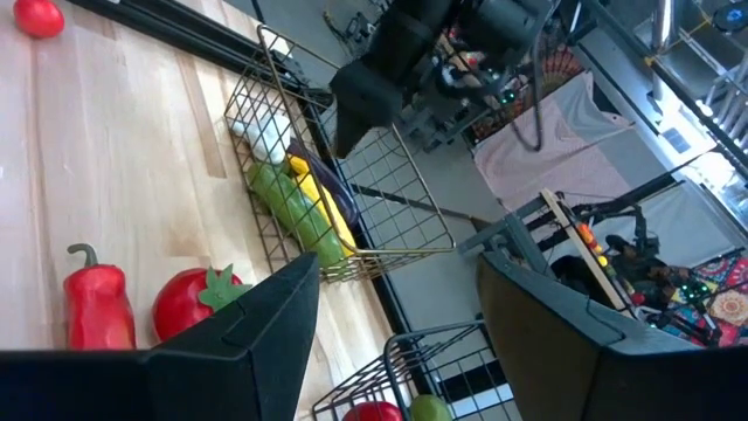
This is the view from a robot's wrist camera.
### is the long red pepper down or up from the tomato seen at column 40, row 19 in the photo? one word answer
down

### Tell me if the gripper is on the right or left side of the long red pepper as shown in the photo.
right

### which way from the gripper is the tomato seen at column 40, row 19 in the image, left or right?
left

